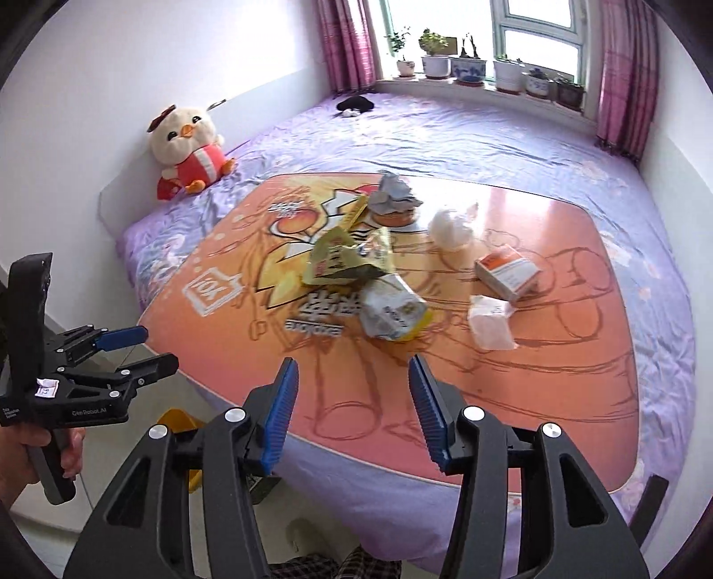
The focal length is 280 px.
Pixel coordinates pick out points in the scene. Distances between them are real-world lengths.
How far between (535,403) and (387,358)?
12.5 cm

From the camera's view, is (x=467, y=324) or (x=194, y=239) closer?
(x=467, y=324)

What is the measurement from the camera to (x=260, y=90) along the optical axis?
1233mm

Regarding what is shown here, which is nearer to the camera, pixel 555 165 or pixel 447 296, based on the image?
pixel 447 296

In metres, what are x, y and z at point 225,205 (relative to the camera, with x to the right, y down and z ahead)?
(-0.504, -0.341, 0.932)

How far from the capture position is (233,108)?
117.3 cm

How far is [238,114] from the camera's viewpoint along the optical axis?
1220 mm

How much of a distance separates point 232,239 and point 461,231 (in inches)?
11.84

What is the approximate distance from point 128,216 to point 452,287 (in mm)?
1476

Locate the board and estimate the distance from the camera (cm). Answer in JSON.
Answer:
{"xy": [558, 378], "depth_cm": 16.9}

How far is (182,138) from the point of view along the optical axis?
2.837ft

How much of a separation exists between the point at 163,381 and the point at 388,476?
1256mm

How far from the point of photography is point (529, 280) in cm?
21.5

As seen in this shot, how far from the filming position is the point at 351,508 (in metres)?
0.314

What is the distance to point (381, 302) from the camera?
21.0cm

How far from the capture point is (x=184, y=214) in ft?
3.055

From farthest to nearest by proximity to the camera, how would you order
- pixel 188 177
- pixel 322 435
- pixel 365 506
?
pixel 188 177 → pixel 365 506 → pixel 322 435

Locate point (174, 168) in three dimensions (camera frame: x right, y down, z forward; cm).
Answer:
(-83.6, -57.4, 95.5)
